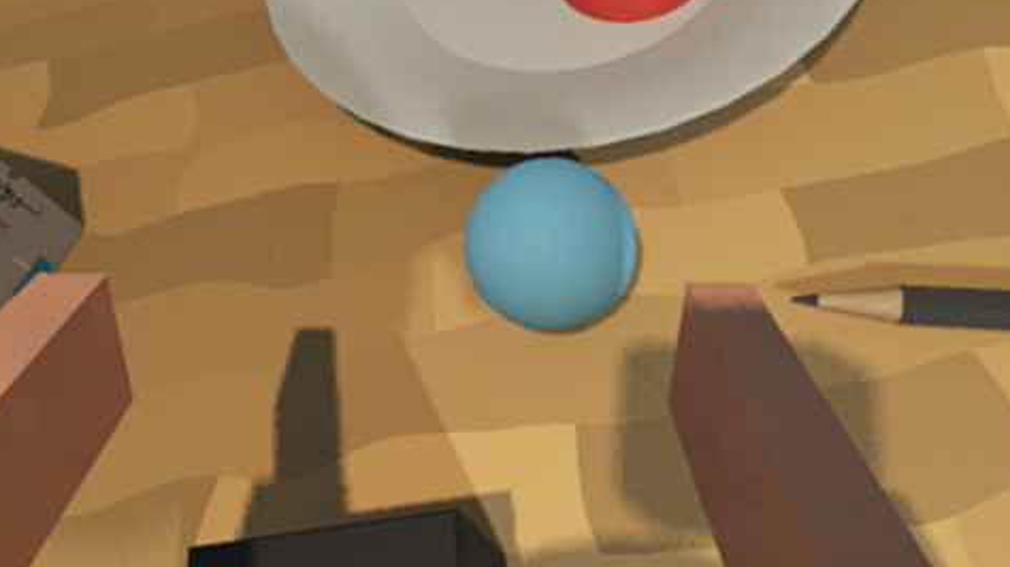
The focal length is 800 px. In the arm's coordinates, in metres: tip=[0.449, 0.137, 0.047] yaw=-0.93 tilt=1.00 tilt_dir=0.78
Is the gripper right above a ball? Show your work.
Ball: at (550, 244)
Going straight down, the gripper lands at: (493, 469)
Gap right in the image ≈ 0.019 m
Gap up in the image ≈ 0.036 m
Image right, in the arm's axes = (cos(yaw), sin(yaw)) = (cos(-0.93), sin(-0.93)) = (0.598, -0.802)
Image up, in the arm's axes = (-sin(yaw), cos(yaw)) = (0.802, 0.598)
Move = gap right * image right + gap up * image up = 0.019 * (0.598, -0.802) + 0.036 * (0.802, 0.598) = (0.040, 0.006) m
Goal = tip + move = (0.449, 0.137) + (0.040, 0.006) = (0.489, 0.143) m
Length of the move = sqrt(0.040^2 + 0.006^2) = 0.040 m
Lined up (within 0.02 m)? 0.040 >= 0.02, so no
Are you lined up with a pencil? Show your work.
Pencil: at (1006, 310)
Going straight down, the gripper lands at: (493, 469)
Gap right in the image ≈ 0.112 m
Gap up in the image ≈ 0.025 m
Image right, in the arm's axes = (cos(yaw), sin(yaw)) = (cos(-0.93), sin(-0.93)) = (0.598, -0.802)
Image up, in the arm's axes = (-sin(yaw), cos(yaw)) = (0.802, 0.598)
Move = gap right * image right + gap up * image up = 0.112 * (0.598, -0.802) + 0.025 * (0.802, 0.598) = (0.087, -0.075) m
Goal = tip + move = (0.449, 0.137) + (0.087, -0.075) = (0.536, 0.062) m
Length of the move = sqrt(0.087^2 + (-0.075)^2) = 0.115 m
Lined up (within 0.02 m)? 0.115 >= 0.02, so no
